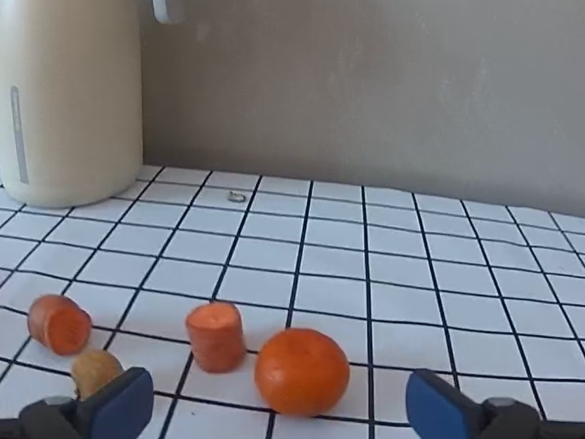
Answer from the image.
I'm curious, is the orange at (x=300, y=372) narrower than 82 millimeters?
Yes
Which 3D move takes the cream thermos jug at (x=63, y=16) to the orange at (x=300, y=372), stated as camera left/right, up/down and forward/back distances? (Unit: mm) Count left and down and forward as positive.
-168, 226, -102
